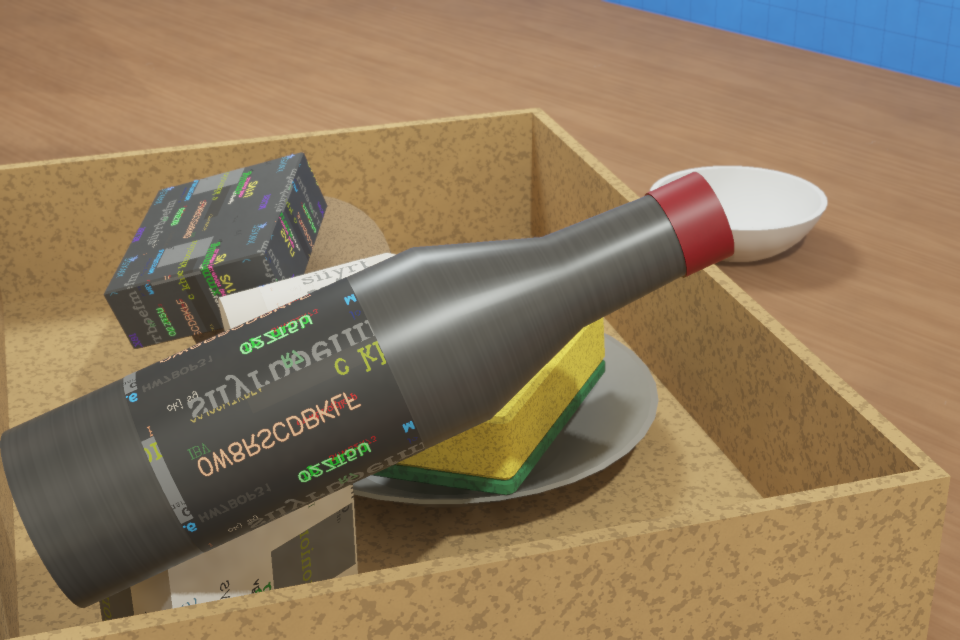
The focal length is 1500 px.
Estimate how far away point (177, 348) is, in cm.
72.5
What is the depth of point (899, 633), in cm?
50.1
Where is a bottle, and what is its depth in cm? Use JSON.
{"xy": [330, 388], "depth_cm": 44.3}
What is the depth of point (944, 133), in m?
1.005
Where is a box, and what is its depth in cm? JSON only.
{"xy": [215, 247], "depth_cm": 60.4}
